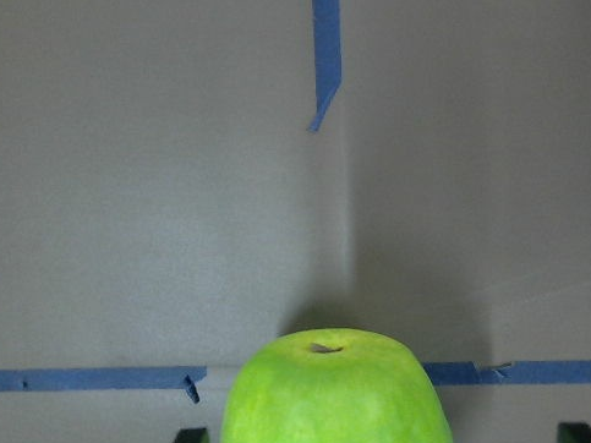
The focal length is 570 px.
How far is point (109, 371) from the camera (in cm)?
24.1
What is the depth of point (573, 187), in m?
0.214
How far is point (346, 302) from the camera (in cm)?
22.8
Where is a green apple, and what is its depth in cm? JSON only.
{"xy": [337, 436], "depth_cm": 16.5}
